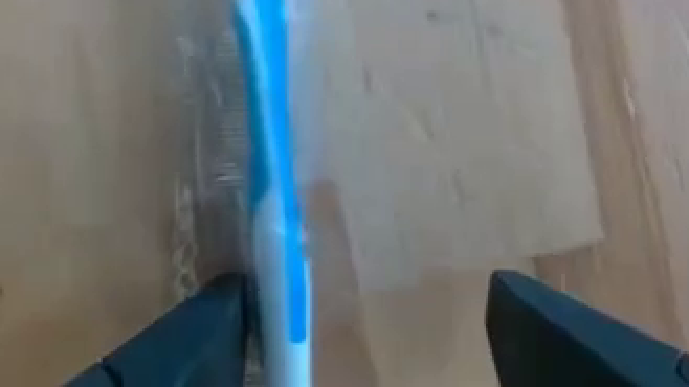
In terms of distance to the camera, between the wrapped toothbrush at [271, 220] and the surface at [179, 383] the larger belongs to the wrapped toothbrush at [271, 220].
The surface at [101, 339] appears at a camera distance of 105mm.
Measured from the camera, the surface at [47, 275] is 103mm away.
The z-distance from the camera to the surface at [409, 360] is 113mm.
The z-distance from the camera to the surface at [243, 287] is 102mm.
Measured in 3D, the distance from the wrapped toothbrush at [271, 220] to the surface at [409, 360] is 34mm.
The 3D distance between the surface at [243, 287] and the surface at [428, 70] comes to 45mm.
The surface at [86, 321] lies at roughly 105mm from the camera.
